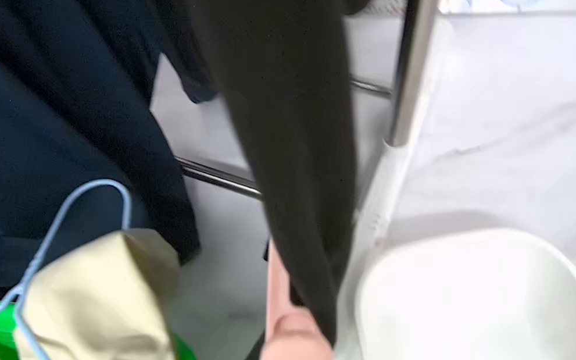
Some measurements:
Checking pixel x=426, y=27 against pixel x=421, y=288, the one with less depth is pixel x=426, y=27.
Measured from the camera, the closer of pixel x=20, y=300 and pixel x=530, y=259 is pixel x=20, y=300.
In camera coordinates, pixel x=79, y=207 has a depth of 29.3 cm.
Pixel x=443, y=326 appears at a camera distance of 32.3 cm.
From the look of it, pixel x=126, y=282 is 22.4 cm from the camera.
From pixel x=426, y=27 to pixel x=126, y=282 it is 24.3 cm.
The distance of pixel x=79, y=207 from pixel x=20, y=300 is about 6.9 cm.
